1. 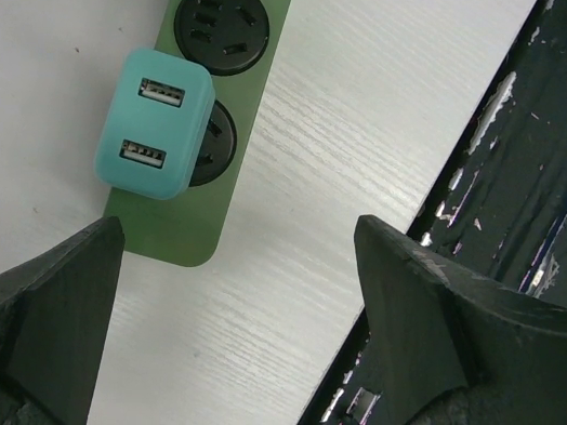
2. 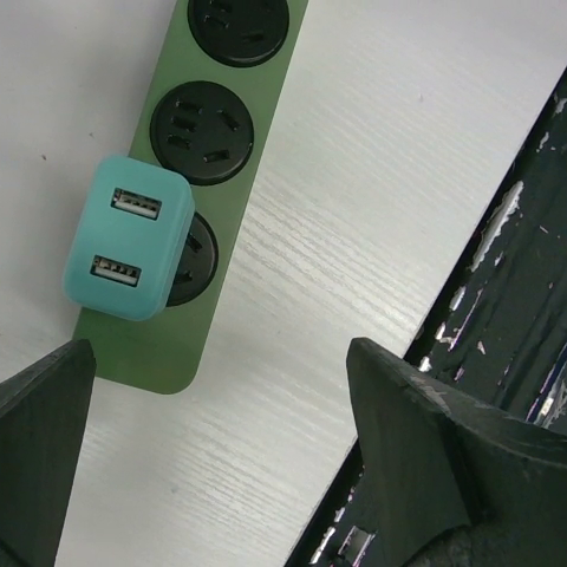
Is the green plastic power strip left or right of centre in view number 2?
left

